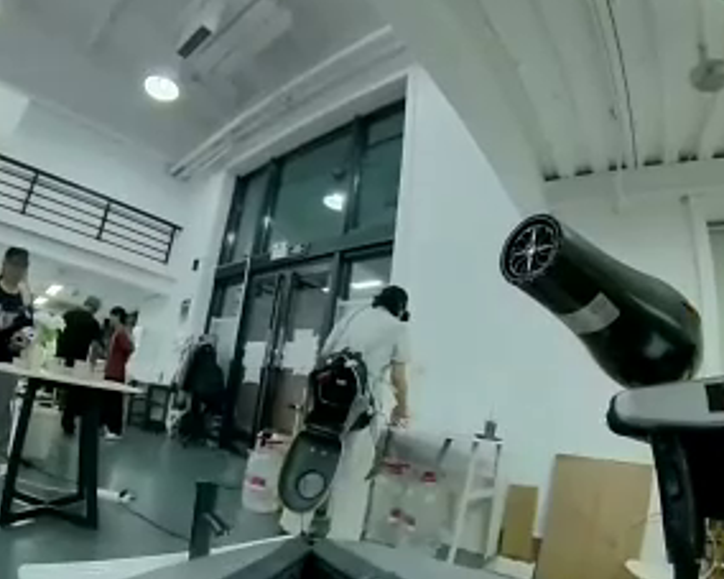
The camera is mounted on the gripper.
What distance separates the spot at pixel (172, 373) from the camera? Reply in plain English. The spot at pixel (172, 373) sits about 17.8 ft away.
What distance separates the spot at pixel (534, 126) from the camera? Reply in plain English. The spot at pixel (534, 126) sits about 7.9 ft away.
What distance separates the spot at pixel (108, 95) from the camera? Reply in plain English. The spot at pixel (108, 95) sits about 17.7 ft away.
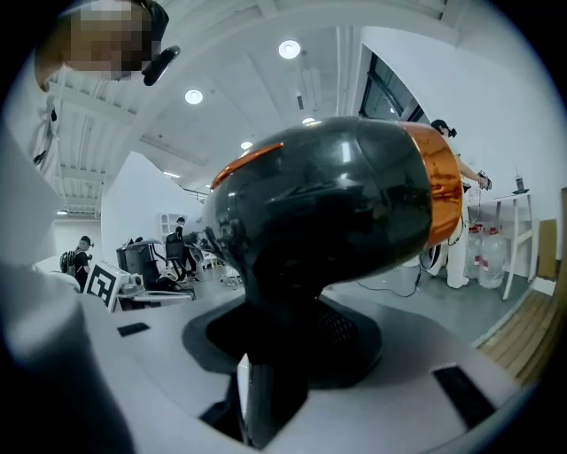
What distance separates the spot at pixel (219, 115) from the camera? Reply in plain English. The spot at pixel (219, 115) sits about 14.3 ft away.
What distance separates the spot at pixel (197, 285) from the camera? Reply in plain English. The spot at pixel (197, 285) sits about 8.0 ft away.
What distance separates the spot at pixel (235, 282) from the camera? Reply in plain English. The spot at pixel (235, 282) sits about 7.6 ft away.
